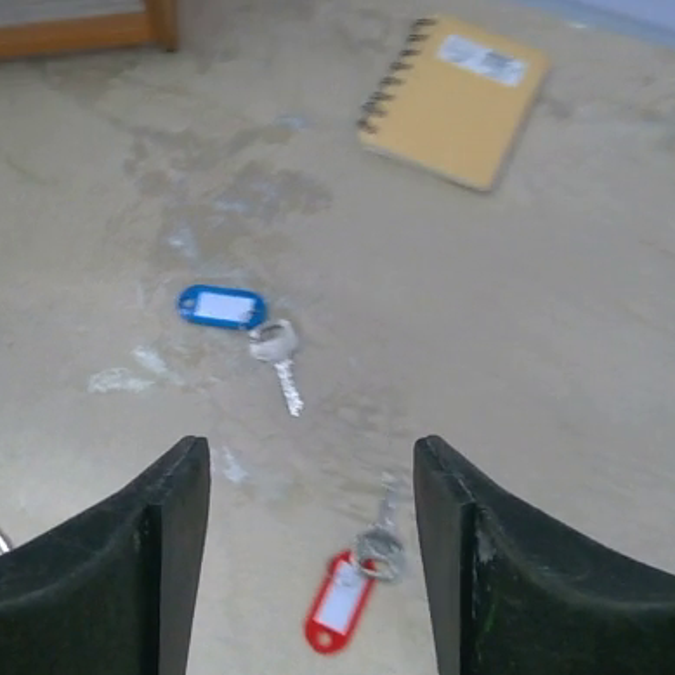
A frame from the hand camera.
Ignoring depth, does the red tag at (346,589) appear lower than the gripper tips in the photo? Yes
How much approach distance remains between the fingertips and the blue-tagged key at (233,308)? About 7.0 inches
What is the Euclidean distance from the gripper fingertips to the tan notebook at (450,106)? About 12.4 inches
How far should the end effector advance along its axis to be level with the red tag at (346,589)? About 1.6 inches
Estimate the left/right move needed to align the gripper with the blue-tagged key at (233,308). 1.7 inches to the left
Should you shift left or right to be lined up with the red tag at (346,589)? Right
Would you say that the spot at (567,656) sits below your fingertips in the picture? Yes
